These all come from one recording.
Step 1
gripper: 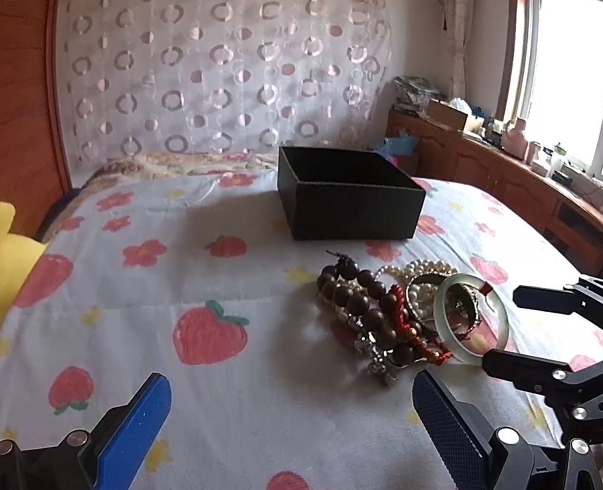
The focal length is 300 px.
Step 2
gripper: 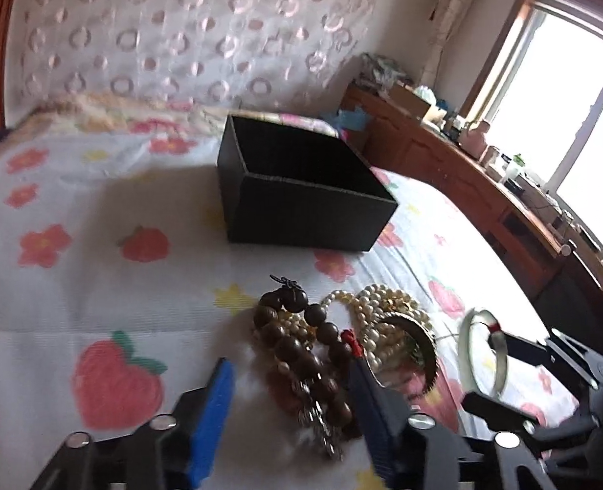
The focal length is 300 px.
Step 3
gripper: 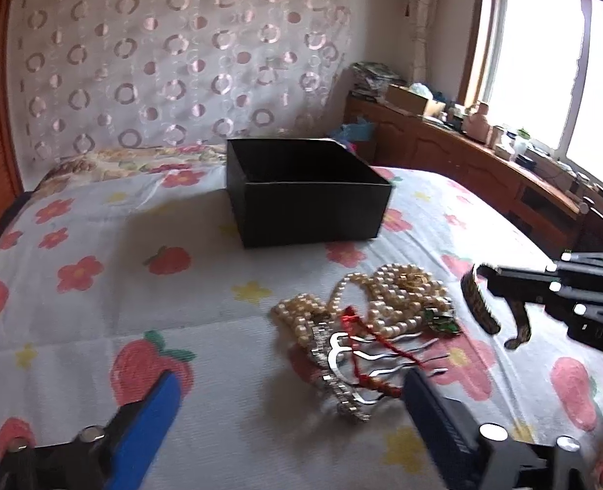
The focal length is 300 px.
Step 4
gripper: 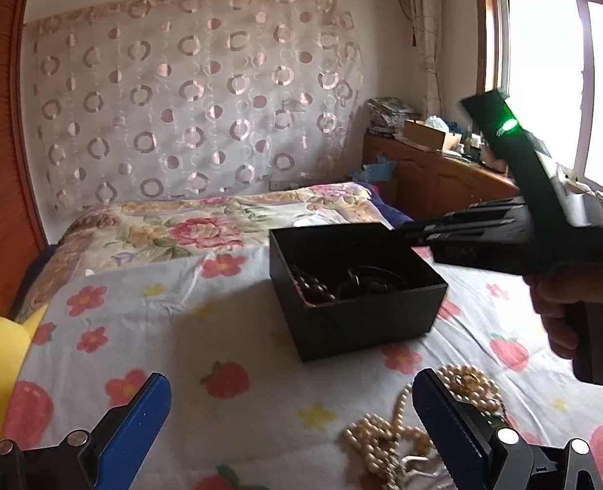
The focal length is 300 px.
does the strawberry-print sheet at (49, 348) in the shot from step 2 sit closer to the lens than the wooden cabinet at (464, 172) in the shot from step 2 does Yes.
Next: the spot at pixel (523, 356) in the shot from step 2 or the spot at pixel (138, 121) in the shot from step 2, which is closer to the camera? The spot at pixel (523, 356) in the shot from step 2.
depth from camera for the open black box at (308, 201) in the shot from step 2 About 20.6 centimeters.
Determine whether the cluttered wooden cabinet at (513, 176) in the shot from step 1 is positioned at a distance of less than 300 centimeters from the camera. Yes.
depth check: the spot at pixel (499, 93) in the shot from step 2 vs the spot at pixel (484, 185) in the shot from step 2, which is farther The spot at pixel (499, 93) in the shot from step 2.
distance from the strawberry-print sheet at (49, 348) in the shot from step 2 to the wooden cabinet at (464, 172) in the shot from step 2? About 161.0 centimeters.
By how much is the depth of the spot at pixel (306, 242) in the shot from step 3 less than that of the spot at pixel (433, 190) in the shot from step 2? 24.3 centimeters.
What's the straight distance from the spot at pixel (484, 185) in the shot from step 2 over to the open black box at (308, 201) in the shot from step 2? About 137.6 centimeters.
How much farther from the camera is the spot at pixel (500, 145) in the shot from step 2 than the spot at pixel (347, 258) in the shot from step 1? 127.8 centimeters.
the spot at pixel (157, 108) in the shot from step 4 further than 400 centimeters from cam No.
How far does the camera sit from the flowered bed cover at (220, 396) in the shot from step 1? About 14.2 centimeters.
